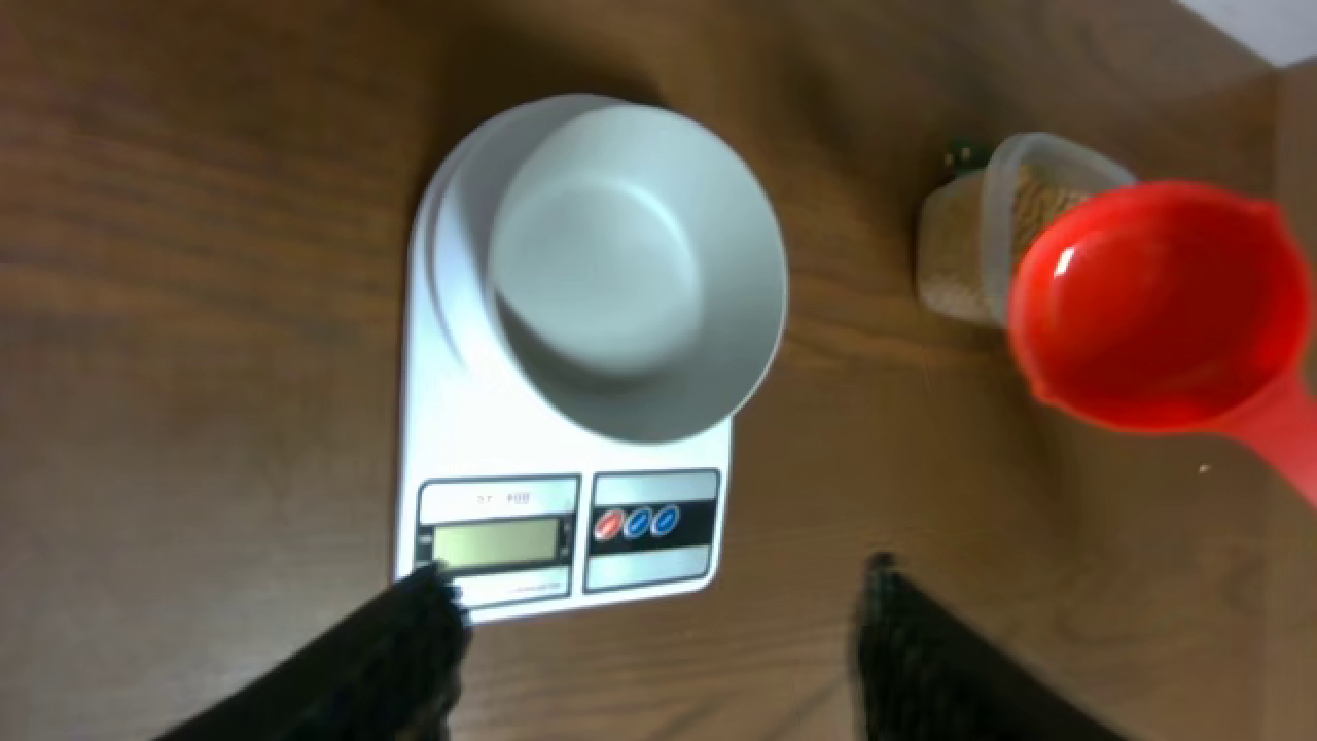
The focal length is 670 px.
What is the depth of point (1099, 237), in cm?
18.1
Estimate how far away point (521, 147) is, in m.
0.26
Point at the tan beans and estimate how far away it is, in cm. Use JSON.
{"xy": [1040, 198], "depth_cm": 40.6}
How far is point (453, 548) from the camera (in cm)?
26.6
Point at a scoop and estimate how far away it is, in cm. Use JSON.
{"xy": [1157, 307], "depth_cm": 18.2}
